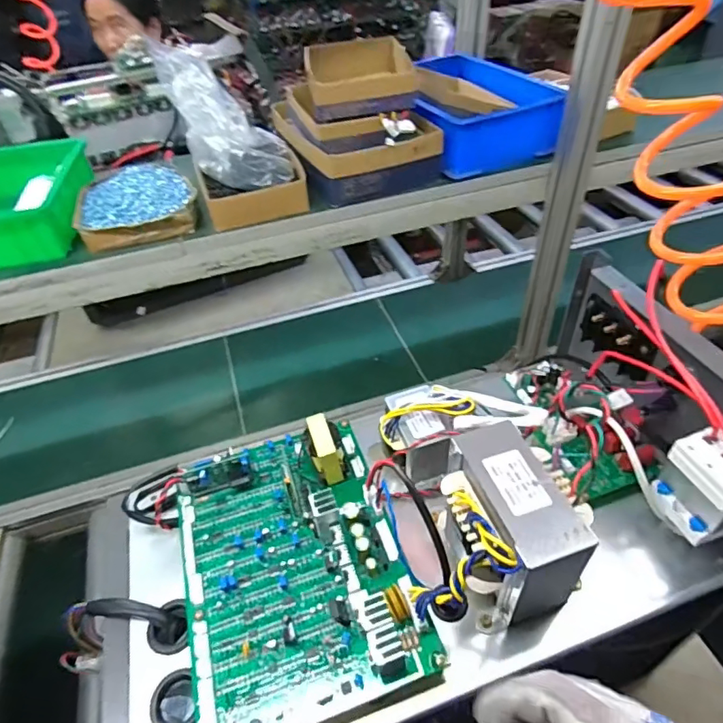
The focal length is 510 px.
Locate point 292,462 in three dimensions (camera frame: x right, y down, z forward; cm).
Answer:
(-6.8, 9.9, 49.9)

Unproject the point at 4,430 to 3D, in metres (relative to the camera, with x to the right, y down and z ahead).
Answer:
(-0.712, 0.138, 1.015)

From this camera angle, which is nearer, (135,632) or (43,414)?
(135,632)

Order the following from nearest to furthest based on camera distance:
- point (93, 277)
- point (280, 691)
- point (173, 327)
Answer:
1. point (280, 691)
2. point (93, 277)
3. point (173, 327)

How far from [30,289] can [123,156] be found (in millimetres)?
563

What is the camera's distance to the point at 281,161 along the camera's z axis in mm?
703

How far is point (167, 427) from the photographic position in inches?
41.38

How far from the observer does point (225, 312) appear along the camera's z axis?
1.313 m

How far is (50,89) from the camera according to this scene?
3.189 ft

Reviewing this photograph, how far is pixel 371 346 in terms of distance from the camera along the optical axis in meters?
1.112

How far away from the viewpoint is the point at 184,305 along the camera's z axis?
131.0 centimetres

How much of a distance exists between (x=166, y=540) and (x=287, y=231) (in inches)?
16.38

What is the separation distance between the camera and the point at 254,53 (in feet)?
7.170

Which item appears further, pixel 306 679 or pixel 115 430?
pixel 115 430

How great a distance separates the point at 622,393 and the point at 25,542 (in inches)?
37.63

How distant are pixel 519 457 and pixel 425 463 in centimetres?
12.8

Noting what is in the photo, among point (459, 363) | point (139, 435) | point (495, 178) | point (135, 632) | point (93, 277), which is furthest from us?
point (459, 363)

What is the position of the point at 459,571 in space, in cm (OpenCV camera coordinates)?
(6.5, 14.0, 34.0)

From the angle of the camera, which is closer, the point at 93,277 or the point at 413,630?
the point at 413,630

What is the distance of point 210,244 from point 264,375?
441 mm

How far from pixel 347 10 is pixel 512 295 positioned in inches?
70.71

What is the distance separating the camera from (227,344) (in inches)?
44.95

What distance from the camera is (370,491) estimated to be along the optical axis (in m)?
0.453
